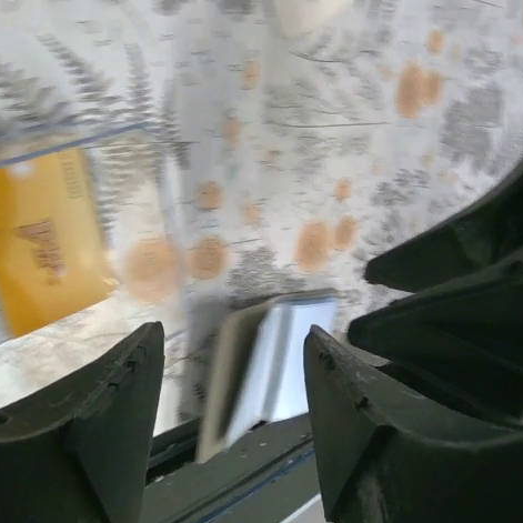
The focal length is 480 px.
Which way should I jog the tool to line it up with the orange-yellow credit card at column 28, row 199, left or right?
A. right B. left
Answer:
B.
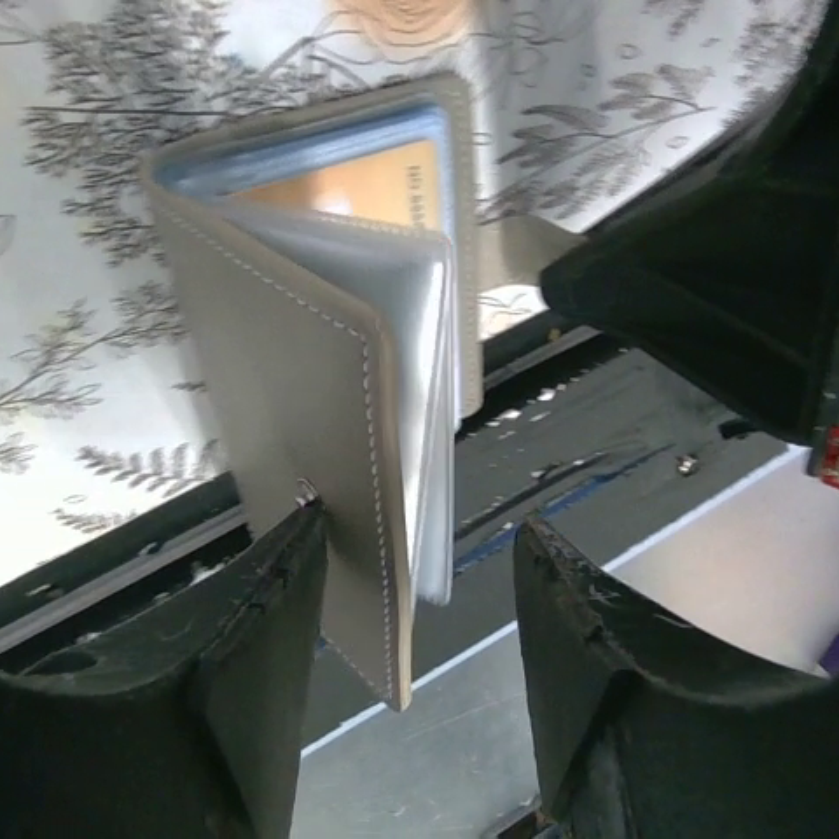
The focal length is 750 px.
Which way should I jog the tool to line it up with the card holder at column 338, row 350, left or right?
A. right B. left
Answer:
B.
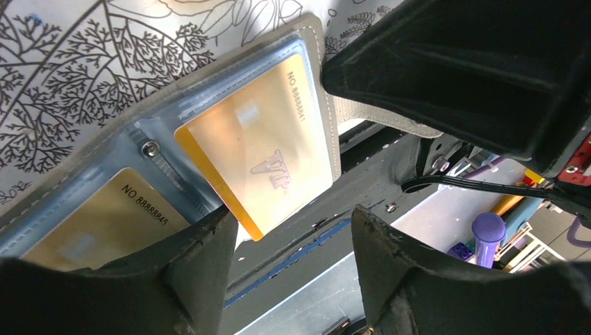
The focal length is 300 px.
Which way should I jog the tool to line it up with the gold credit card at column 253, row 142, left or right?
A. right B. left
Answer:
B.
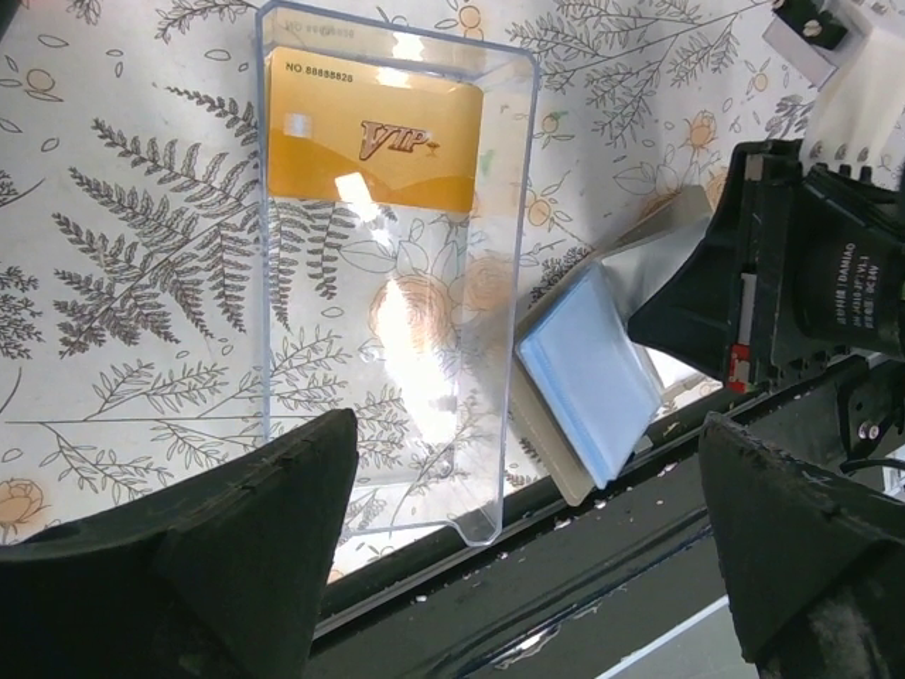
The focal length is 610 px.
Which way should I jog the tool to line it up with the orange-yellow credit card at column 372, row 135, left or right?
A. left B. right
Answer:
A.
